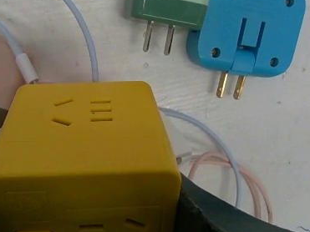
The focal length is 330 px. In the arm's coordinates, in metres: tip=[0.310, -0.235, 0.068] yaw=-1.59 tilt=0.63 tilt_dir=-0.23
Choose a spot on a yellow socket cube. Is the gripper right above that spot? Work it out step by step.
Yellow socket cube: at (82, 158)
Where the gripper would land: (89, 164)
Offset right in the picture ≈ -0.007 m
Offset up in the picture ≈ 0.020 m
Picture right, in the arm's axes = (cos(yaw), sin(yaw)) = (cos(-1.59), sin(-1.59)) = (-0.019, -1.000)
Picture up, in the arm's axes = (-sin(yaw), cos(yaw)) = (1.000, -0.019)
Move = offset right × picture right + offset up × picture up = -0.007 × (-0.019, -1.000) + 0.020 × (1.000, -0.019) = (0.020, 0.007) m
Target = tip + move = (0.310, -0.235) + (0.020, 0.007) = (0.330, -0.228) m
Distance to move = √(0.020² + 0.007²) = 0.021 m
Lined up (within 0.02 m)? 0.021 ≥ 0.02, so no
